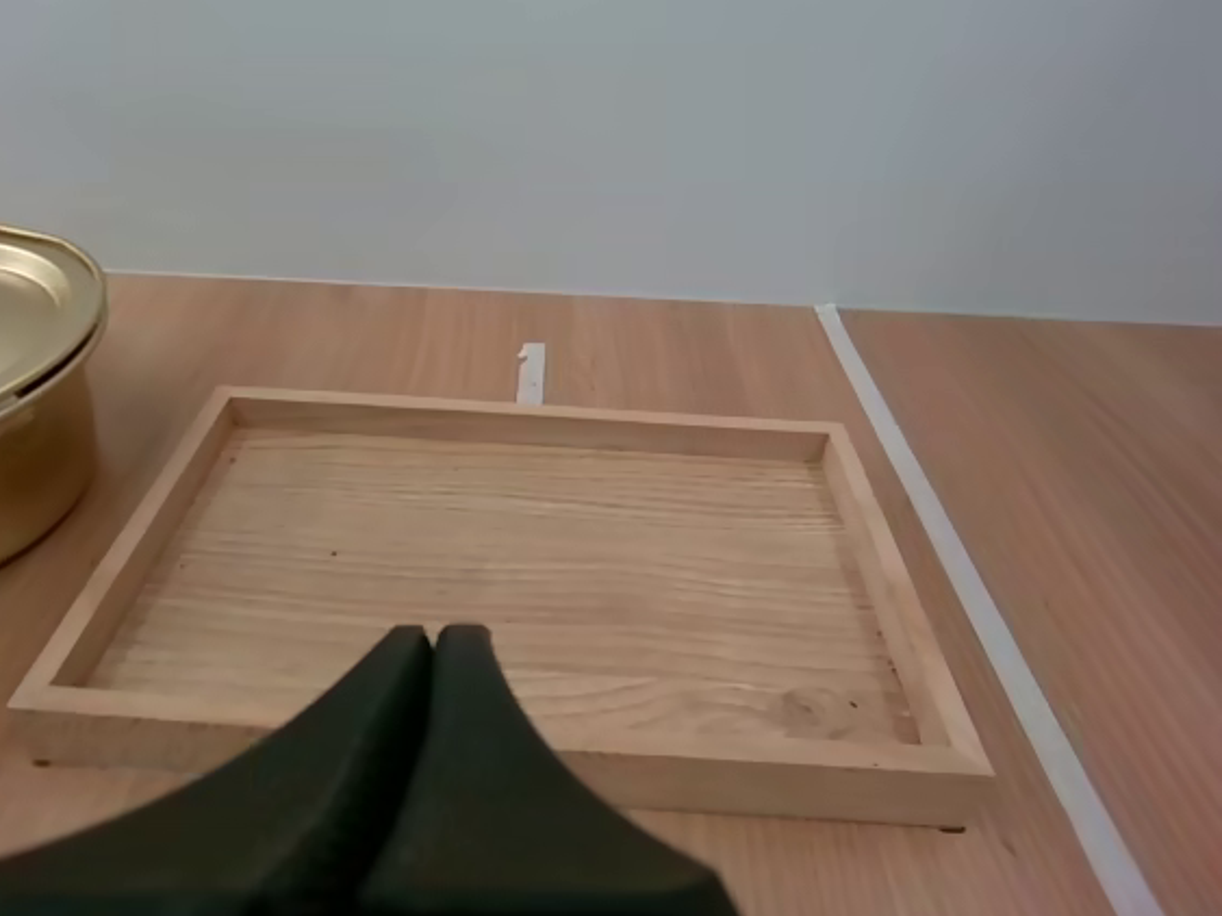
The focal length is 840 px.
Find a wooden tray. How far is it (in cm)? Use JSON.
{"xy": [689, 582], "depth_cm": 28.9}
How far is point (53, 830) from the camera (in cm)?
22.0
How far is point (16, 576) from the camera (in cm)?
29.2
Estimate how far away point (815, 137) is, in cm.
42.3
